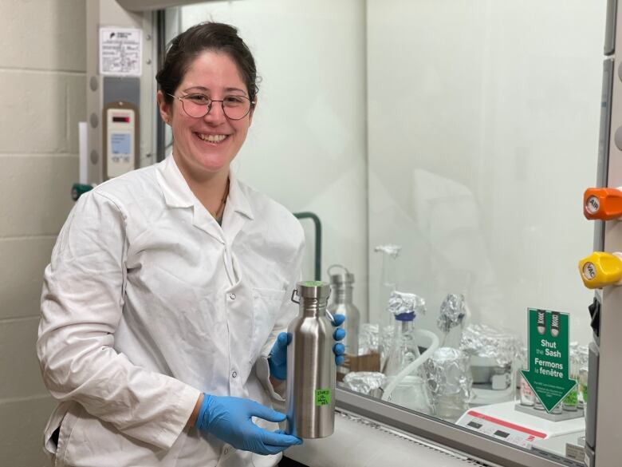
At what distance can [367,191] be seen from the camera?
7.30 feet

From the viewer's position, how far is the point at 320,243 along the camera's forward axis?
2.22 m

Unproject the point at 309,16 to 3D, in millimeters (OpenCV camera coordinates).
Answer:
(-6, -607, 2148)

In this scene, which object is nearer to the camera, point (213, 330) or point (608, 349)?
point (608, 349)

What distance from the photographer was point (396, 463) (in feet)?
4.57

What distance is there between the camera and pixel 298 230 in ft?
5.01

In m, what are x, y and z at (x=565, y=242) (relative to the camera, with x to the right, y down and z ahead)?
(0.57, 0.02, 1.72)

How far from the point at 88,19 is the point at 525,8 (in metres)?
1.11

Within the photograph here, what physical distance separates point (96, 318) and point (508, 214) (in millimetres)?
1056

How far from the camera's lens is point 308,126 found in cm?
219

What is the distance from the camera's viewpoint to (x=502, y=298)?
187cm

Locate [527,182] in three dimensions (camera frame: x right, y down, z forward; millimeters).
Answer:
(511, -121, 1813)

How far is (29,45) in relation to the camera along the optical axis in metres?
2.22

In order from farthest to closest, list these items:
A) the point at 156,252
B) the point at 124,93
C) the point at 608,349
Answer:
the point at 124,93 > the point at 156,252 > the point at 608,349

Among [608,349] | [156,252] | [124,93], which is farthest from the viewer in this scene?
[124,93]

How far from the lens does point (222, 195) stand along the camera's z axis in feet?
4.80

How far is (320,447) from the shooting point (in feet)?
4.97

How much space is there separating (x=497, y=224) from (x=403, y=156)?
0.36 m

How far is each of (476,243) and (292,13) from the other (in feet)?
2.66

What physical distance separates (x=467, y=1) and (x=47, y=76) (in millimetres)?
1224

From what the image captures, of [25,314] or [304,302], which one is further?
[25,314]

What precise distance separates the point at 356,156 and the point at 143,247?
3.46 feet

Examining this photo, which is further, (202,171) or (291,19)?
(291,19)
